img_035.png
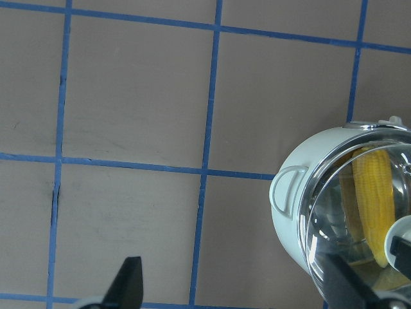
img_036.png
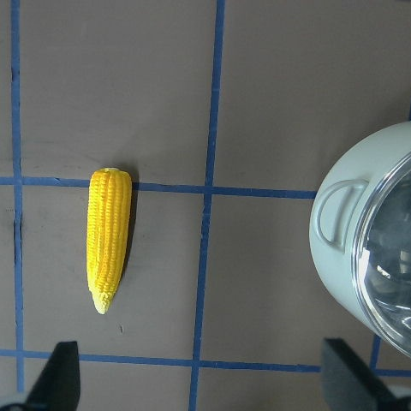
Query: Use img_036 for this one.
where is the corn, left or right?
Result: left
